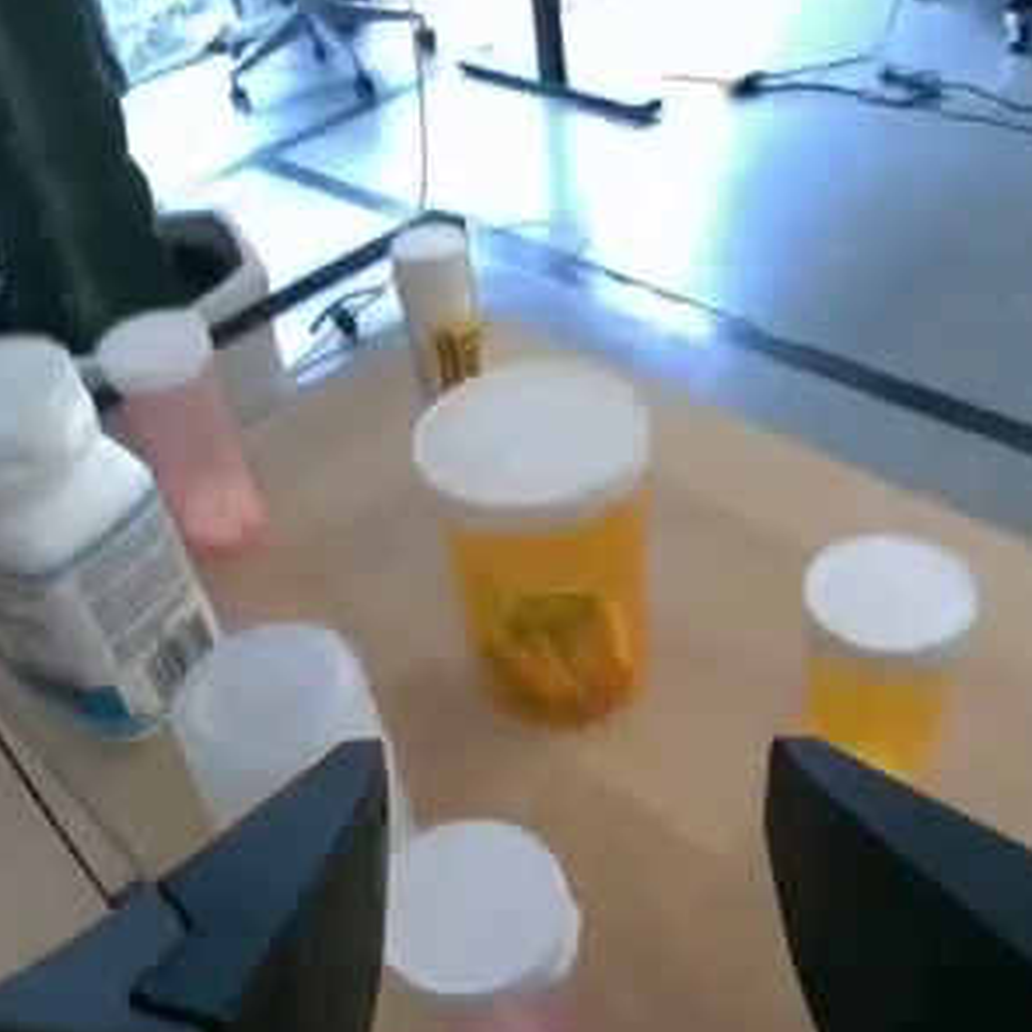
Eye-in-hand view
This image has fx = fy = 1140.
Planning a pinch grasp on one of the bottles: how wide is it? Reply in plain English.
I'd put it at 0.040 m.
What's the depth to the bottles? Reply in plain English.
0.212 m.
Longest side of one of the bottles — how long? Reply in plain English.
It comes to about 0.077 m.
